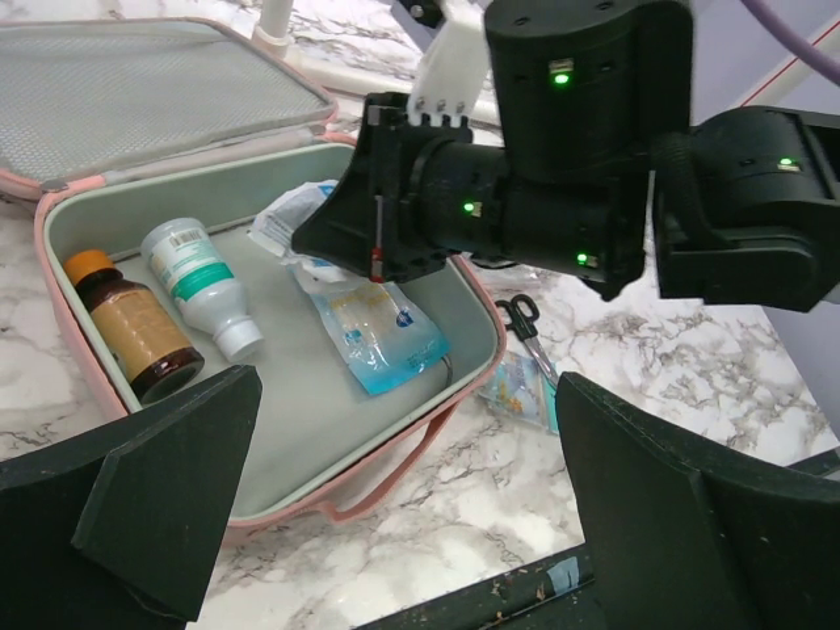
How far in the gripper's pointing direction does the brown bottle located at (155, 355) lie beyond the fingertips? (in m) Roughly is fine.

0.10

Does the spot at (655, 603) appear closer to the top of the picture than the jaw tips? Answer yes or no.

No.

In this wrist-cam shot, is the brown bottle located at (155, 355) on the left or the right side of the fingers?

left

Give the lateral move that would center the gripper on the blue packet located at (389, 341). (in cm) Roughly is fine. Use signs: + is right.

-2

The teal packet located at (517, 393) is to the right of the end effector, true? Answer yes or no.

Yes.

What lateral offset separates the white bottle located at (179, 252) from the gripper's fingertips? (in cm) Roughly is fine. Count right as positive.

-16

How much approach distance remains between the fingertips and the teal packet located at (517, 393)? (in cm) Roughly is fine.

17

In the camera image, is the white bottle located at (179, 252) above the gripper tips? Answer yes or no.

Yes.

